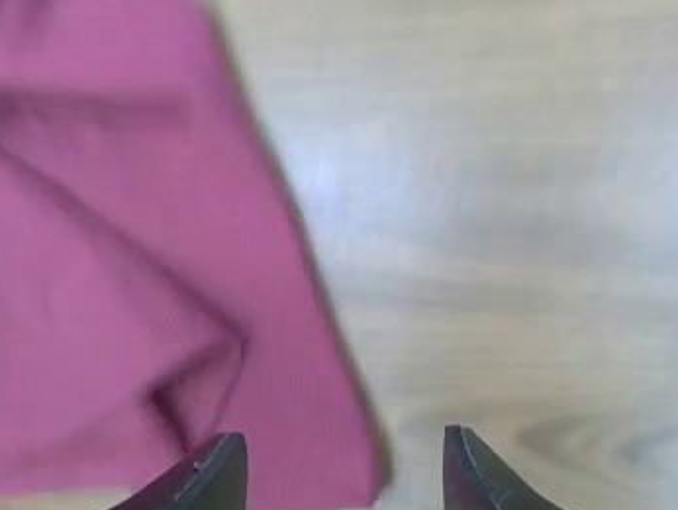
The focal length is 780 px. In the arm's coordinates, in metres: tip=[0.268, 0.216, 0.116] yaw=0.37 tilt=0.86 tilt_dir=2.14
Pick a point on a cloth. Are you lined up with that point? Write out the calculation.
Cloth: pixel (28, 273)
Where the gripper would land if it went straight down: (422, 400)
Gap right in the picture ~ -0.134 m
Gap up in the picture ~ 0.042 m
Picture right, in the arm's axes = (cos(yaw), sin(yaw)) = (cos(0.37), sin(0.37)) = (0.932, 0.362)
Picture up, in the arm's axes = (-sin(yaw), cos(yaw)) = (-0.362, 0.932)
Move = gap right * picture right + gap up * picture up = -0.134 * (0.932, 0.362) + 0.042 * (-0.362, 0.932) = (-0.140, -0.009) m
Goal = tip + move = (0.268, 0.216) + (-0.140, -0.009) = (0.128, 0.207) m
Length of the move = sqrt((-0.140)**2 + (-0.009)**2) = 0.140 m
Lined up (within 0.02 m)? 0.140 >= 0.02, so no
